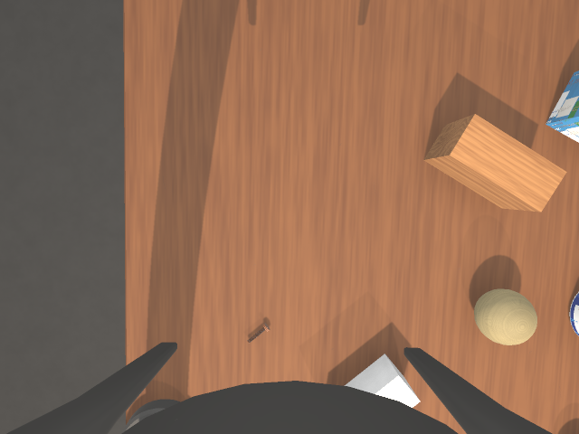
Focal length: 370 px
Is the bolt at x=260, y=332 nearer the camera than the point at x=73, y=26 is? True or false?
True

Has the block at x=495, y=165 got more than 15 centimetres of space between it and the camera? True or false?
True

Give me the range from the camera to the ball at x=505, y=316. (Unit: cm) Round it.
36 centimetres

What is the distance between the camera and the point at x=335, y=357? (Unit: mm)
409 millimetres

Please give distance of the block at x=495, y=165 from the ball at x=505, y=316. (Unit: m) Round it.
0.15 metres

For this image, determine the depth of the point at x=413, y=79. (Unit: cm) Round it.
39 centimetres

